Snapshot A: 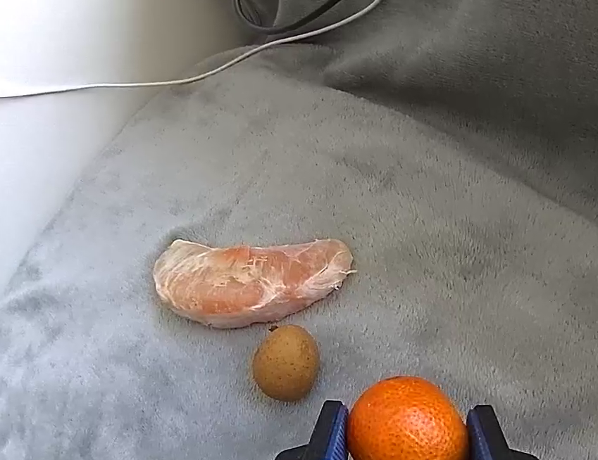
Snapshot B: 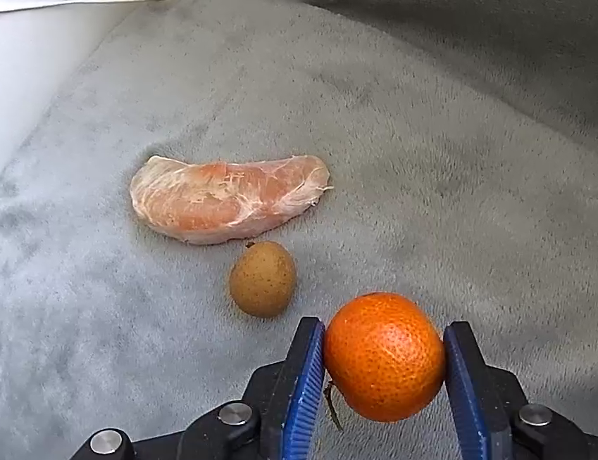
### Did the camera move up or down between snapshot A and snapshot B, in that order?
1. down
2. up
1.

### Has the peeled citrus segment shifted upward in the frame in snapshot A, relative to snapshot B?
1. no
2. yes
1.

